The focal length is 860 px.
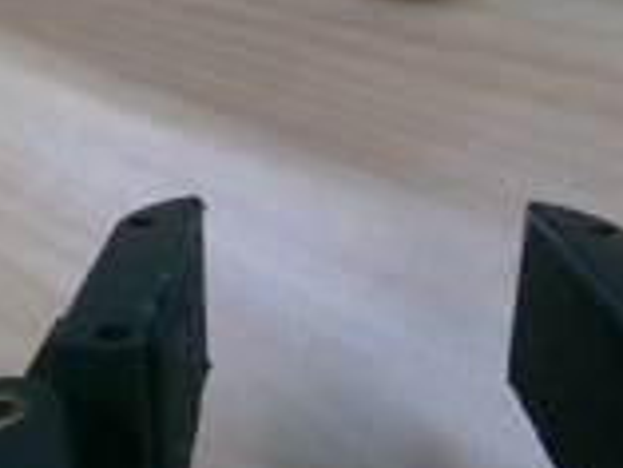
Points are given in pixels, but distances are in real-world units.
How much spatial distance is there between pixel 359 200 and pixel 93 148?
47 millimetres

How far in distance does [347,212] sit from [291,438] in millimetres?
40

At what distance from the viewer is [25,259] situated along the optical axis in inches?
5.46

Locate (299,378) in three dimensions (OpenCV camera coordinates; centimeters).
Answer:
(-0.2, 2.2, 13.0)

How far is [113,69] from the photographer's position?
0.522ft

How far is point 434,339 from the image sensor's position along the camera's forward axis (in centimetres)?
13.4

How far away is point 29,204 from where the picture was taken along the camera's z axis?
5.67 inches

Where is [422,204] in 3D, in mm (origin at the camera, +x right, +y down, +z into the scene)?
(19, -5, 146)

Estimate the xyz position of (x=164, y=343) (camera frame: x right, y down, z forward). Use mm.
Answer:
(-13, 10, 77)

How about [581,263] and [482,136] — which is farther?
[482,136]

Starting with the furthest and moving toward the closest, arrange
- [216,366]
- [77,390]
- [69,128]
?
[69,128] → [216,366] → [77,390]

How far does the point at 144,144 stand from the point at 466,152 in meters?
0.06

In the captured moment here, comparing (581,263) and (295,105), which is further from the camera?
(295,105)

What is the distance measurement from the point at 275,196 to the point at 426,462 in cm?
5.0

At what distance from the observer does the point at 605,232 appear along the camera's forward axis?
95 mm

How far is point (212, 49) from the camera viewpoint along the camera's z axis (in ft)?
0.53

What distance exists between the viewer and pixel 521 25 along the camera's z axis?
0.549 ft

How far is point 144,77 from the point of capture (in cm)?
15.9

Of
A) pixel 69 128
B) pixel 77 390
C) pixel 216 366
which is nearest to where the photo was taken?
pixel 77 390

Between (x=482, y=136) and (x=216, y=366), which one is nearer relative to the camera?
(x=216, y=366)

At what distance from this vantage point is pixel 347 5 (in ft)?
0.55

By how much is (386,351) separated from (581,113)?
0.196 feet

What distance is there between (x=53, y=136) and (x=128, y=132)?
1.3cm
